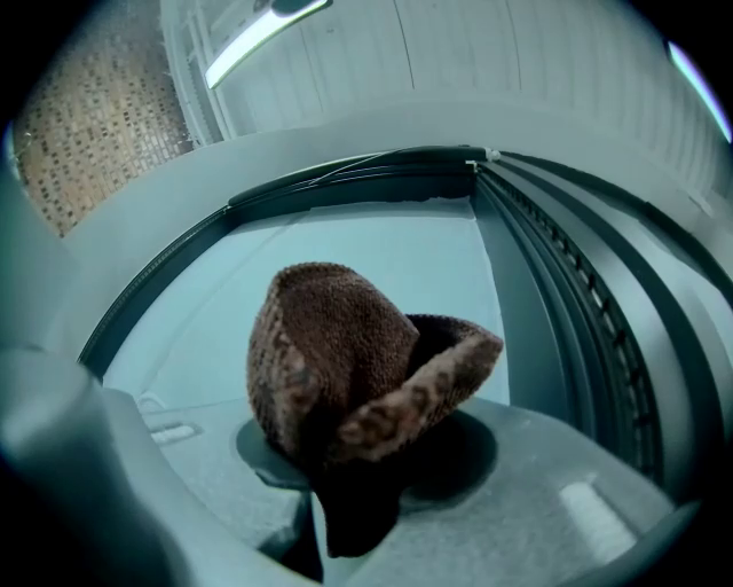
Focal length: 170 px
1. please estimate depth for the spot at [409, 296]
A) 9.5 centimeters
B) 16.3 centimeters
B
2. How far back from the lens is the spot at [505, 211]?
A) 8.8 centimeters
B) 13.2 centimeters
B
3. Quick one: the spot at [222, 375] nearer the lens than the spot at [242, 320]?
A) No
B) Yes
B
